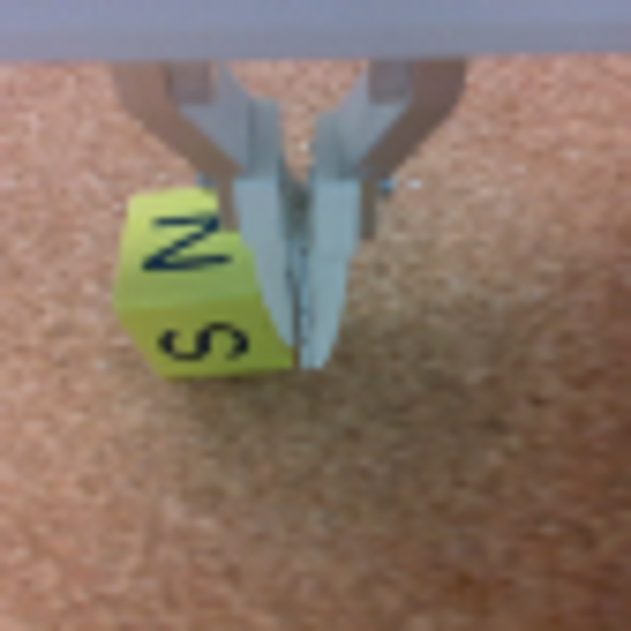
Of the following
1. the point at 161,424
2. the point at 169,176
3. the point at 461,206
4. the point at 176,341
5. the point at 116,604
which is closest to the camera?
the point at 116,604

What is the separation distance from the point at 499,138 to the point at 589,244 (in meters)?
0.046

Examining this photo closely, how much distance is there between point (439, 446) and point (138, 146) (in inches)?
5.54

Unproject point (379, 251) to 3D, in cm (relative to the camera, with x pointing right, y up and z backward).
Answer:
(1.5, 1.8, -21.5)

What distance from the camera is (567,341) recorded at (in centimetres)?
19.0

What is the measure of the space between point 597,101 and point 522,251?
60 mm

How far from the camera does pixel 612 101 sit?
0.232 m

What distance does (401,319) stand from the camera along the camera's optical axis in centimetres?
20.2

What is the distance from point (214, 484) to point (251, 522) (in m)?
0.013

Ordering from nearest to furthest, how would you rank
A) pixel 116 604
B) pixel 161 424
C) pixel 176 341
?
pixel 116 604 → pixel 161 424 → pixel 176 341

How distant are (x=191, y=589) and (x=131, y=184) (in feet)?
0.419

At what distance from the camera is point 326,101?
9.85 inches

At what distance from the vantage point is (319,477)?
0.596 feet

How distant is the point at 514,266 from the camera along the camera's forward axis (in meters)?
0.205

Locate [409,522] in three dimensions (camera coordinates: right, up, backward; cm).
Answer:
(1.9, -4.5, -17.3)

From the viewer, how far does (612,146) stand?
22.2cm

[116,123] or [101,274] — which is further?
[116,123]

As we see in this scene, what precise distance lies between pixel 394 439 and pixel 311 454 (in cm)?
2.0

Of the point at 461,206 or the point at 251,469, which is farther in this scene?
the point at 461,206

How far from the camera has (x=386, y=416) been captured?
187 millimetres

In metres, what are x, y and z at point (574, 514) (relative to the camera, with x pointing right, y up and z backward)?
(0.053, -0.042, -0.168)

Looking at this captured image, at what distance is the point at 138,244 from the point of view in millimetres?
259
